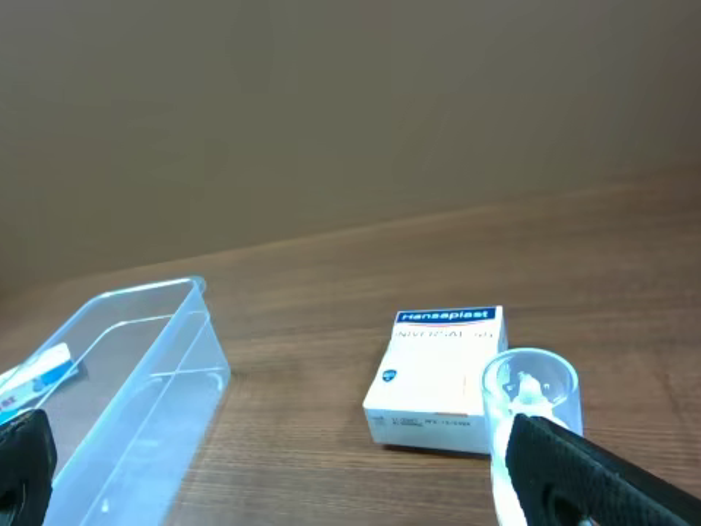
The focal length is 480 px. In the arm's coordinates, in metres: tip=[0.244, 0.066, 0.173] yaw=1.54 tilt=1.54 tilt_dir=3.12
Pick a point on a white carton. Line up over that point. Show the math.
White carton: at (422, 403)
Where the gripper would land: below the picture
Error right in the picture ≈ 0.033 m
Error up in the picture ≈ 0.148 m
Picture right, in the arm's axes = (cos(yaw), sin(yaw)) = (cos(1.54), sin(1.54)) = (0.031, 1.000)
Picture up, in the arm's axes = (-sin(yaw), cos(yaw)) = (-1.000, 0.031)
Move = error right × picture right + error up × picture up = 0.033 × (0.031, 1.000) + 0.148 × (-1.000, 0.031) = (-0.147, 0.038) m
Goal = tip + move = (0.244, 0.066) + (-0.147, 0.038) = (0.097, 0.104) m
Distance to move = √((-0.147)² + 0.038²) = 0.152 m
Lined up before the move (within 0.02 m)? 0.152 ≥ 0.02, so no
